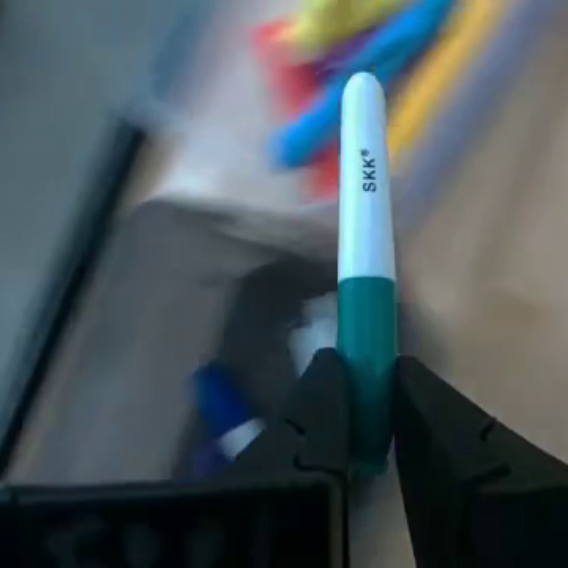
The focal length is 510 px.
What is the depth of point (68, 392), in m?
0.323
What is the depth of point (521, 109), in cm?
23.7
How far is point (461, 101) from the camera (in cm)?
22.5
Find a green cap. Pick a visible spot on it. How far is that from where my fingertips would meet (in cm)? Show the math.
Where the fingertips would meet: pixel (377, 377), depth ≈ 11.0 cm
Green cap: pixel (368, 332), depth ≈ 10.0 cm
Ahead = object depth − fingertip depth = 10.0 − 11.0 = -1.0 cm
Right of the fingertips ≈ -0.3 cm
Down from the fingertips ≈ -1.1 cm
Straight-line distance = √(ahead² + right² + down²) = √((-1.0)² + (-0.3)² + (-1.1)²) = 1.5 cm
